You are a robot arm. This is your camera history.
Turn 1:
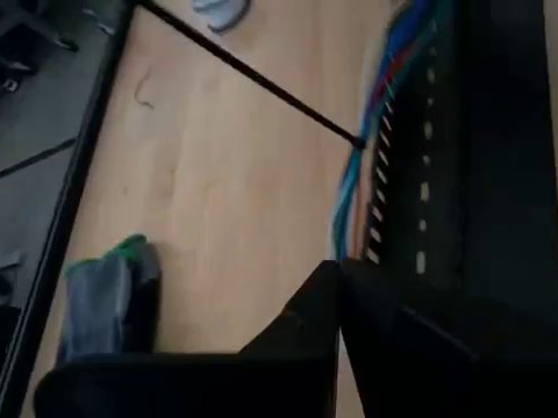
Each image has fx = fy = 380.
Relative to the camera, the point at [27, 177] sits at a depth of 2638 millimetres.
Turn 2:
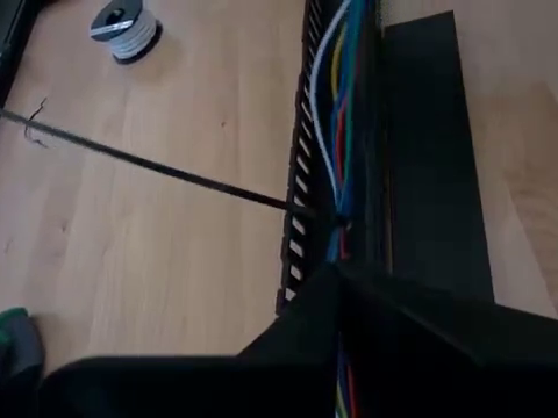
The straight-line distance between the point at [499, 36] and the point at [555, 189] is 120 millimetres.
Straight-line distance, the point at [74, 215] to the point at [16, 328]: 103 millimetres.
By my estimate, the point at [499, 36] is 245 millimetres from the camera.
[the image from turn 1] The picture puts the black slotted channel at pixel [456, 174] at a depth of 229 millimetres.
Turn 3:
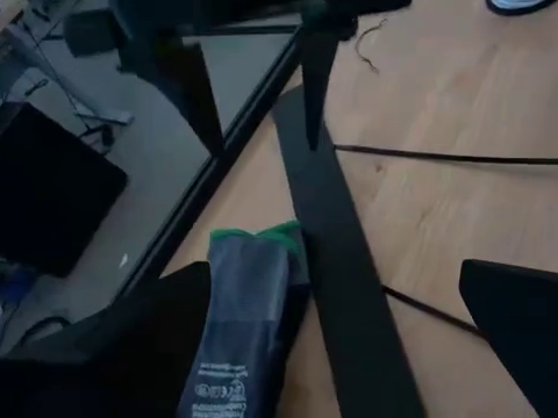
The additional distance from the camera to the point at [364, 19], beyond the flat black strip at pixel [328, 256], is 136 millimetres.
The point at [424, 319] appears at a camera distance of 242 millimetres.
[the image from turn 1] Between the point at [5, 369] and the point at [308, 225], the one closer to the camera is the point at [308, 225].
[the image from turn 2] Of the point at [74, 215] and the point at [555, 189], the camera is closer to the point at [555, 189].
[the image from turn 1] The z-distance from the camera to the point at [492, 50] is 258 millimetres.
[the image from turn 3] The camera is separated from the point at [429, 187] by 289 millimetres.
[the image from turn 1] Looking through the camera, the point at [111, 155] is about 493 millimetres away.
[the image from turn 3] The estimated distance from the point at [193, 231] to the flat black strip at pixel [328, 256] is 157 millimetres.
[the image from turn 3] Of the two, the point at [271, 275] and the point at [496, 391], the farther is the point at [271, 275].
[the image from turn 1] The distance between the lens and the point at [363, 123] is 296 millimetres.
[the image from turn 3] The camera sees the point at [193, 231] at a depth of 391 millimetres.
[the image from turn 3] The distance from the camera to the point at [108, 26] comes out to 209 millimetres.
